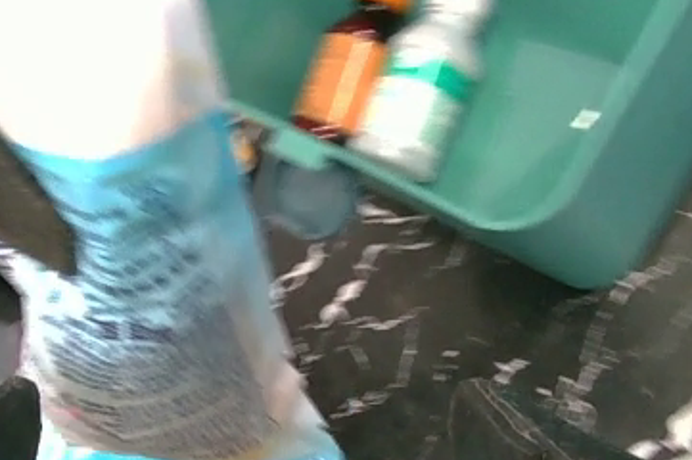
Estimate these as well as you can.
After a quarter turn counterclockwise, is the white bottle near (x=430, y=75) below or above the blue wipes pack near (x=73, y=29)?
above
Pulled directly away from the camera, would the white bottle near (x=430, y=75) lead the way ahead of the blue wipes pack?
yes
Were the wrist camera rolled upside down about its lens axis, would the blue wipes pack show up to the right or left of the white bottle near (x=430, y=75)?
right
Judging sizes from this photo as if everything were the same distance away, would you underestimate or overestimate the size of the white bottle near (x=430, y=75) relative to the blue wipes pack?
underestimate
